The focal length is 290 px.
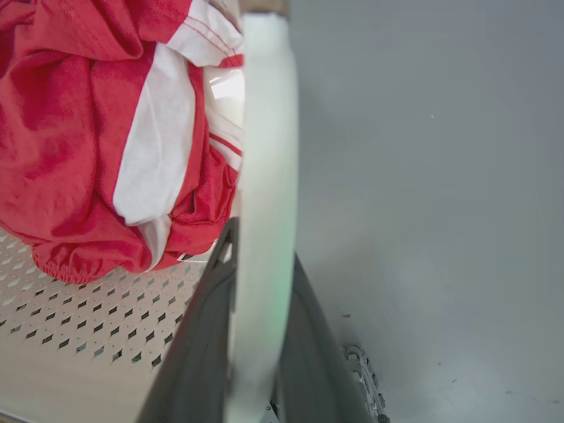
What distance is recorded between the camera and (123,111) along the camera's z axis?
17.5 cm

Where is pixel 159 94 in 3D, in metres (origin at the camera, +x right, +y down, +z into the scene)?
(-0.080, -0.077, 0.179)

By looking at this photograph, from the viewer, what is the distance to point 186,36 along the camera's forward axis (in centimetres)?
17.2

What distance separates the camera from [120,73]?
0.560ft

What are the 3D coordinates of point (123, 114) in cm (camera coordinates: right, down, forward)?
(-10.3, -6.4, 17.5)

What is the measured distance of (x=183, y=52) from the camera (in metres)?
0.178

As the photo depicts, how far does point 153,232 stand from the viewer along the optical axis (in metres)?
0.210

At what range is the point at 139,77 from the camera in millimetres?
174

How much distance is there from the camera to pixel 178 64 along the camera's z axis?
0.598 feet

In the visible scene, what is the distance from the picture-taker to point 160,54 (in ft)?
0.578

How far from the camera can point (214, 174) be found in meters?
0.216

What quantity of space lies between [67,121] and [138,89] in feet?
0.173

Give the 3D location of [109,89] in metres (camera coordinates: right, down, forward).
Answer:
(-0.112, -0.079, 0.172)
